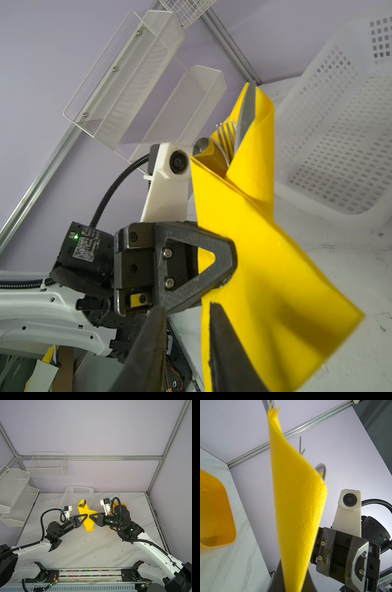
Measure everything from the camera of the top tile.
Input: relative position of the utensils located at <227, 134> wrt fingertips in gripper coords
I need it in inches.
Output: 1.3 inches to the right / 2.0 inches up / 3.5 inches forward.
